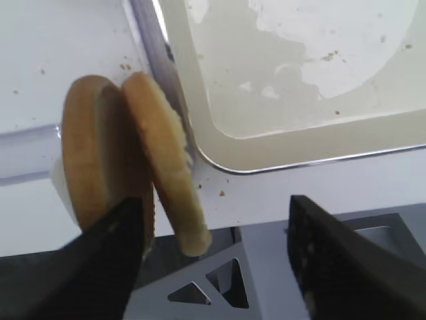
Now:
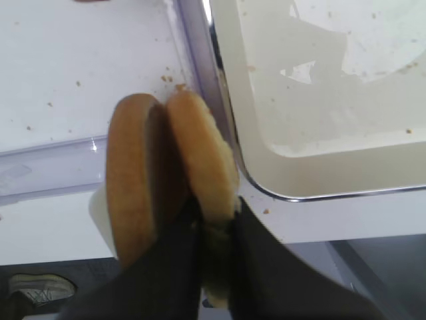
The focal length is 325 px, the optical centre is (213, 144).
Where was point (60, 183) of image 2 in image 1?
[24, 170]
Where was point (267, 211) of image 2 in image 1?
[222, 193]
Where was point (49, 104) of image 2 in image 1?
[15, 91]
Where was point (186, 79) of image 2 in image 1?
[143, 66]
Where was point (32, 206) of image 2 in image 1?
out of view
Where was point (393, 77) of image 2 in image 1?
[320, 63]
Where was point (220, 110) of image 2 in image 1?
[174, 95]
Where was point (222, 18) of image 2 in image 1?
[172, 10]
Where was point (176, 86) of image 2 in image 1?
[134, 72]
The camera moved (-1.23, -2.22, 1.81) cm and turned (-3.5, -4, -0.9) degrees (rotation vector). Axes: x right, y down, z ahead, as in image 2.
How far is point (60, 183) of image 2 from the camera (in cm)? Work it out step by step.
Match in image 1: (24, 170)
Lens distortion: small
Corrected for the turn = (24, 170) rotated by (3.5, 4, 0.9) degrees = (53, 147)
Parallax in y = 147 - 183 = -36 px
Pixels from centre = 147 - 144 = 3 px
Depth = (focal length · move down - pixels from centre · move ahead) / parallax = (325 · (-2.22) - 3 · 1.81) / (-36) = (-721.5 - 5.43) / (-36) = -726.93 / (-36) = 20.2 cm
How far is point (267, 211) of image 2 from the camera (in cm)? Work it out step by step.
Match in image 1: (222, 193)
Lens distortion: small
Corrected for the turn = (222, 193) rotated by (3.5, 4, 0.9) degrees = (244, 173)
Parallax in y = 173 - 211 = -38 px
Pixels from centre = 173 - 144 = 29 px
Depth = (focal length · move down - pixels from centre · move ahead) / parallax = (325 · (-2.22) - 29 · 1.81) / (-38) = (-721.5 - 52.49) / (-38) = -773.99 / (-38) = 20.4 cm
